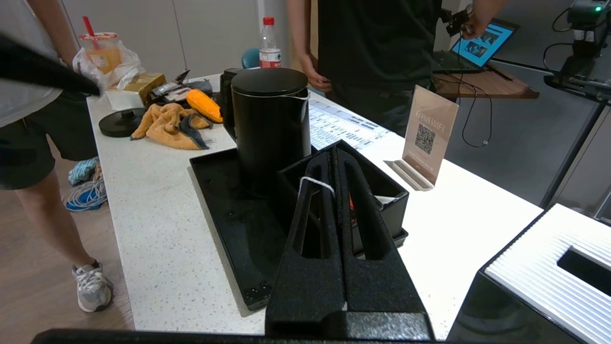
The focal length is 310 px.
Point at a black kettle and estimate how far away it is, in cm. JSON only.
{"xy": [264, 109], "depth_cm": 44.6}
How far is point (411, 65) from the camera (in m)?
0.835
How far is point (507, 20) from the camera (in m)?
1.280
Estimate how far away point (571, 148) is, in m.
1.217
